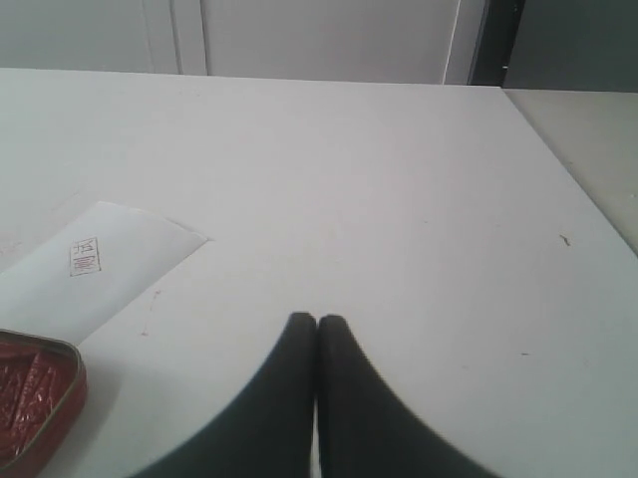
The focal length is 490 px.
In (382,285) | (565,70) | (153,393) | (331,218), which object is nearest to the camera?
(153,393)

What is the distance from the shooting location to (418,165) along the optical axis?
495 mm

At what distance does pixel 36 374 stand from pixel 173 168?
244 mm

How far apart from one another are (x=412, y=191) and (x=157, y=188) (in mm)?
234

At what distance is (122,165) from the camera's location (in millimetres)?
478

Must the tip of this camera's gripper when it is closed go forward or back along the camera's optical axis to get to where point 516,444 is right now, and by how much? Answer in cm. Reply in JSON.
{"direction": "forward", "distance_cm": 14.5}

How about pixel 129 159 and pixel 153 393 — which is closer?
pixel 153 393

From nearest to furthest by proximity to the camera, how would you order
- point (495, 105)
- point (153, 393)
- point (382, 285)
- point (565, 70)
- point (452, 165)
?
point (153, 393), point (382, 285), point (452, 165), point (495, 105), point (565, 70)

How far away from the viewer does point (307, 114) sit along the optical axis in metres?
0.58

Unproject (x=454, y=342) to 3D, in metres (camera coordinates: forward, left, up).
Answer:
(0.319, -0.088, -0.080)

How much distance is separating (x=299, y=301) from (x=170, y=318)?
243 mm

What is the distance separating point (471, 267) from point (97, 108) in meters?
0.46

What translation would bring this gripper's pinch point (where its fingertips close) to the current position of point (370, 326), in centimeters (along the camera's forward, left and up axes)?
(20.8, -3.4, -3.9)

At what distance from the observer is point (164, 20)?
35.90 inches

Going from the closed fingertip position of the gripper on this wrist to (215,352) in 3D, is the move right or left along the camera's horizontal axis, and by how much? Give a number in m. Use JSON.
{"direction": "left", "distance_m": 0.065}

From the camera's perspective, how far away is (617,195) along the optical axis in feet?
1.53

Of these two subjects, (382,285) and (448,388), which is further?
(382,285)

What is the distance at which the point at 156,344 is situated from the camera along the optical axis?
31.1cm

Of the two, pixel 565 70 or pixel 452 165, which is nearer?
pixel 452 165

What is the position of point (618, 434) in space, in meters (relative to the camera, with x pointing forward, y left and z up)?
(0.270, -0.165, -0.119)

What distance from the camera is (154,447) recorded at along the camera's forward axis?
25.9cm

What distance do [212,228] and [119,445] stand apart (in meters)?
0.18

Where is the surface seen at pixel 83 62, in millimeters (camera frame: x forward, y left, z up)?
(959, 452, 301)

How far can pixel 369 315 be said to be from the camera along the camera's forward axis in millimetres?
335

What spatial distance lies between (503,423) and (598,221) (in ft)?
0.76

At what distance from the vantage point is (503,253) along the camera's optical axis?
1.278 feet

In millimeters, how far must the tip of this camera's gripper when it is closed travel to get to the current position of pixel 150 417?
194
